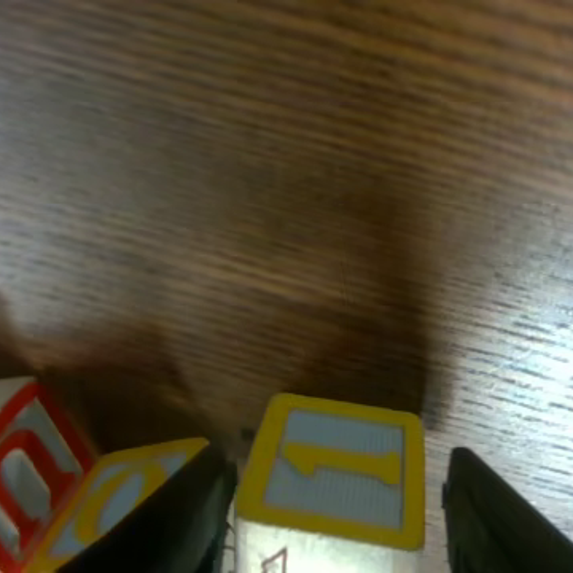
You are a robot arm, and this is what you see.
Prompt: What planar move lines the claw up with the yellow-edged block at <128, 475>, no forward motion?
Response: 4.3 centimeters left / 0.9 centimeters down.

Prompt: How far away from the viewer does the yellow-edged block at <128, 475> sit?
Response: 10.7 centimeters.

